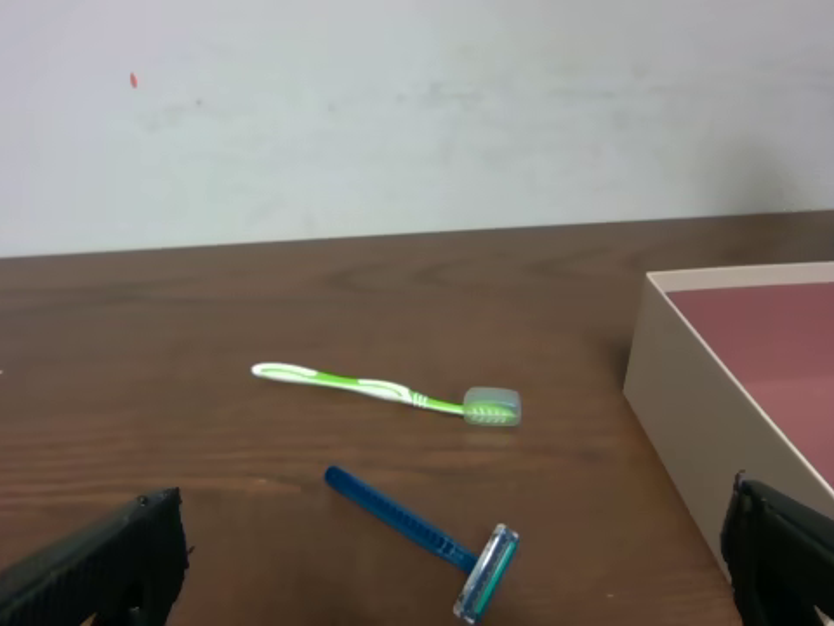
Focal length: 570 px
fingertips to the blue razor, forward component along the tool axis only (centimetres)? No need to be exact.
11
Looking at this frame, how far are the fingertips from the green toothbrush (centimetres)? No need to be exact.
26
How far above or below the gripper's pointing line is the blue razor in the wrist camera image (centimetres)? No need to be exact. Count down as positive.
+15
